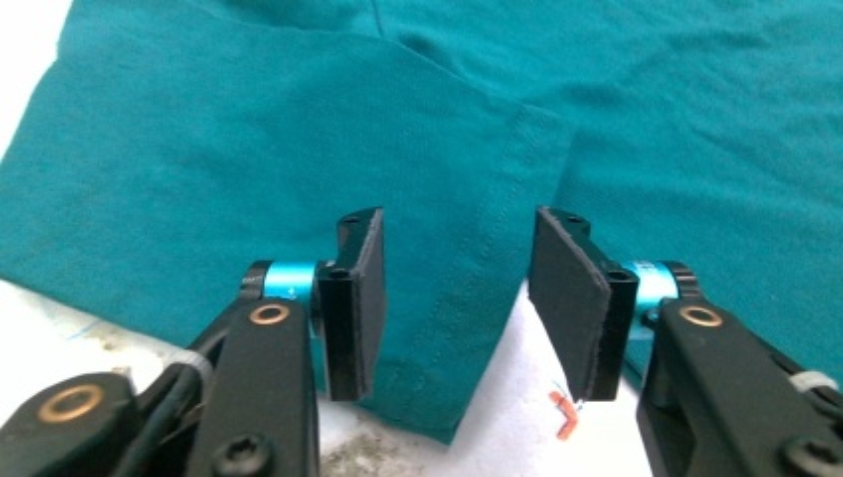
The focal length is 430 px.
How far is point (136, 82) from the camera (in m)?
0.15
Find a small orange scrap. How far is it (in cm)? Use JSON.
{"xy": [557, 400], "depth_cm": 10.9}
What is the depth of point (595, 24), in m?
0.16
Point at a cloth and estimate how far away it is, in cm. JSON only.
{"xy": [217, 130], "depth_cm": 13.5}
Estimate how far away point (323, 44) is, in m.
0.15
